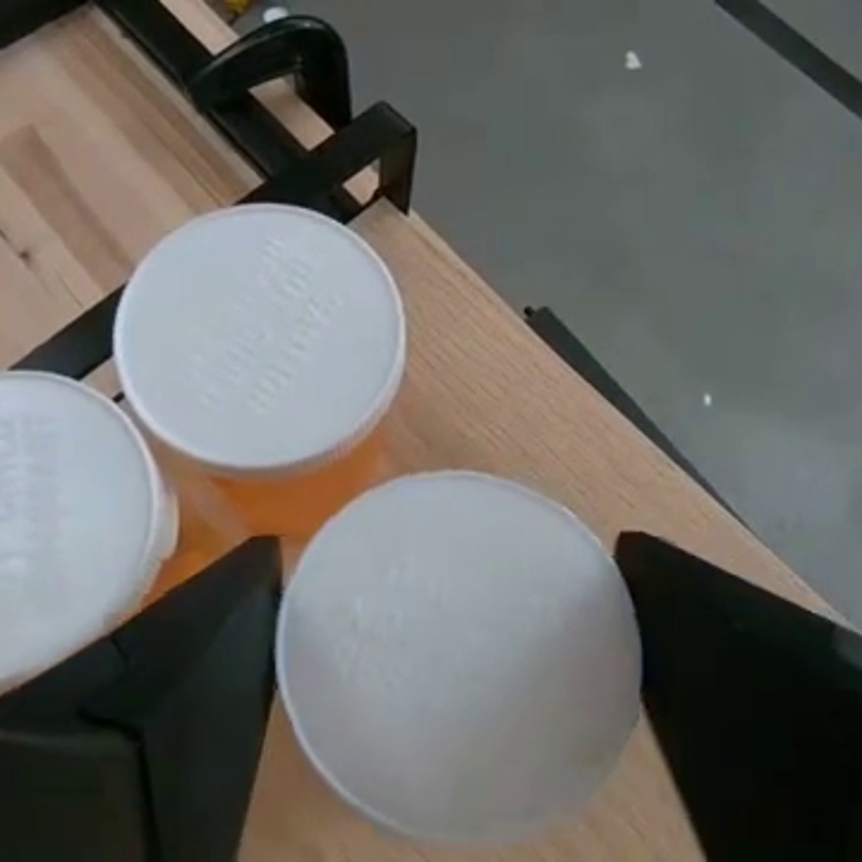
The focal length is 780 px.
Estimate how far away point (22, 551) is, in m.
0.102
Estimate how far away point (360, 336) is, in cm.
11.5
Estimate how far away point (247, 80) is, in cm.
37.2
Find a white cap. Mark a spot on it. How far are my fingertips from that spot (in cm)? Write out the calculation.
Where the fingertips would meet: pixel (461, 562), depth: about 10.9 cm
White cap: pixel (458, 654), depth: about 9.6 cm
Ahead = object depth - fingertip depth = 9.6 - 10.9 = -1.3 cm
Right of the fingertips: about -0.2 cm
Down from the fingertips: about 0.9 cm
Distance = sqrt(ahead^2 + right^2 + down^2) = sqrt((-1.3)^2 + (-0.2)^2 + 0.9^2) = 1.6 cm
